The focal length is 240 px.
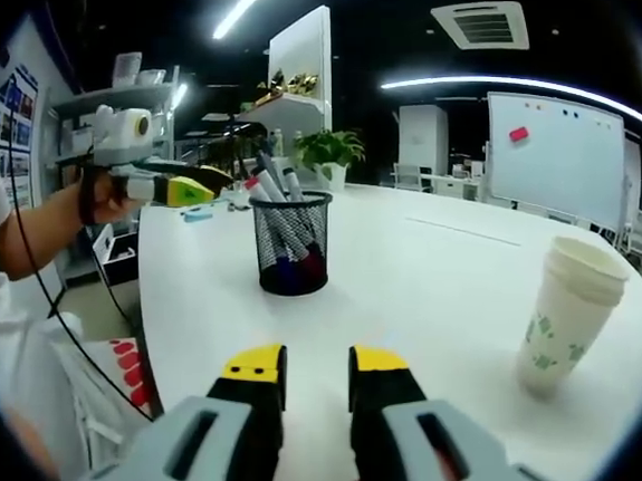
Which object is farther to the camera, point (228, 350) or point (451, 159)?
point (451, 159)

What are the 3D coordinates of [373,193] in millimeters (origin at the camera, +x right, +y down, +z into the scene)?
(243, -216, 1052)

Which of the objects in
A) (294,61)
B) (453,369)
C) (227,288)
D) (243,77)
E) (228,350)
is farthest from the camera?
(243,77)

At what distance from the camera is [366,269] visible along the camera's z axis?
303 millimetres

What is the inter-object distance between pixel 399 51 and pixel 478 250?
152.93 inches

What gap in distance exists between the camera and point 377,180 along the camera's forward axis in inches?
220.77

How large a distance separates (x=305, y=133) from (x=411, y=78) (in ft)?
11.700

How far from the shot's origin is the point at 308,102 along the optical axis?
1.210 meters

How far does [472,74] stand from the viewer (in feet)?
8.426

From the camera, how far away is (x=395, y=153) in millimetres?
5768

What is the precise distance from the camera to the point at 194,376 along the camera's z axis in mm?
127

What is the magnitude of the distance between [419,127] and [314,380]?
6406mm

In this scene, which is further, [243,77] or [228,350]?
[243,77]

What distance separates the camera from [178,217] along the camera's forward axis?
621mm

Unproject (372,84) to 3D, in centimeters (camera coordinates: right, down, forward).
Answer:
(109.0, -325.4, 403.7)

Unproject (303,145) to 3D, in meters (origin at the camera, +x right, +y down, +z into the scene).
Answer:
(-0.087, -0.469, 1.094)

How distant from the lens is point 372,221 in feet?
1.813

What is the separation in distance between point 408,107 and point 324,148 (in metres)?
5.722

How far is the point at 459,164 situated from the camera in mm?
5146

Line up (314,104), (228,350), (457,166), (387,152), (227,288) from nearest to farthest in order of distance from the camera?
1. (228,350)
2. (227,288)
3. (314,104)
4. (457,166)
5. (387,152)

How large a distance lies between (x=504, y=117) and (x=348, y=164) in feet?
3.050

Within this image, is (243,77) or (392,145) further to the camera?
(392,145)

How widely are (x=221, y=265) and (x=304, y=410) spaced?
24.7 cm
